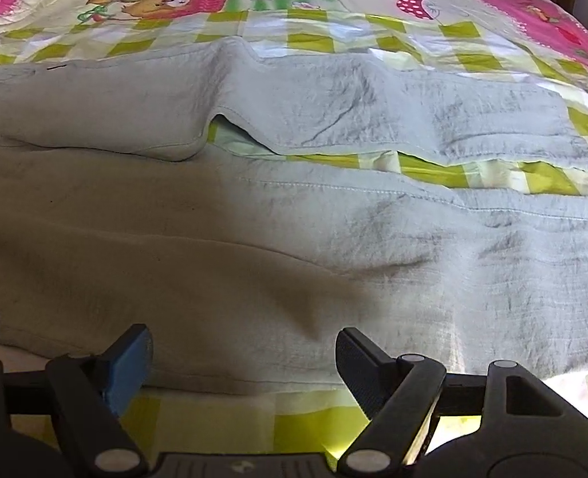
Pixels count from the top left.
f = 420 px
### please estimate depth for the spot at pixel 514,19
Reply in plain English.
691mm or so.

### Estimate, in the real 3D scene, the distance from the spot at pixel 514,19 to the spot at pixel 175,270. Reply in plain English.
approx 830mm

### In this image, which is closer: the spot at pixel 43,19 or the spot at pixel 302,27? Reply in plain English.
Closer: the spot at pixel 302,27

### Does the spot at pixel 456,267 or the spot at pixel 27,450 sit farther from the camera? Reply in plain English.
The spot at pixel 456,267, by depth.

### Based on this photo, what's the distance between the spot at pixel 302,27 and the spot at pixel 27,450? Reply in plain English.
Roughly 553mm.

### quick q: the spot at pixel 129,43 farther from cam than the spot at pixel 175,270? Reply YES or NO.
YES

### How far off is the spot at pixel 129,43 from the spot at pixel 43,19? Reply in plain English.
Just about 332mm.

